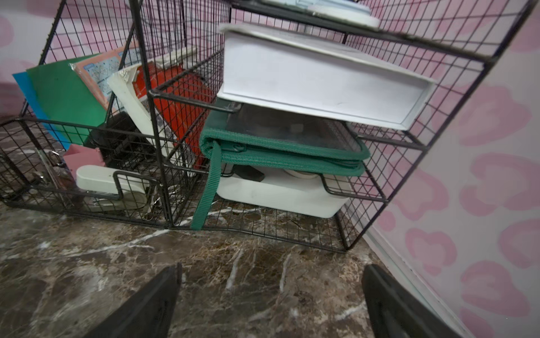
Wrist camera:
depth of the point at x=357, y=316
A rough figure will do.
roughly 18 centimetres

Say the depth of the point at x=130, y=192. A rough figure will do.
roughly 22 centimetres

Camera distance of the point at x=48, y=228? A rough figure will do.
roughly 20 centimetres

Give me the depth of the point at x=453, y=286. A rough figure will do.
roughly 26 centimetres

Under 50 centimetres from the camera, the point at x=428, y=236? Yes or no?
yes

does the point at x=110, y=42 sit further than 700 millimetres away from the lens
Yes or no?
no

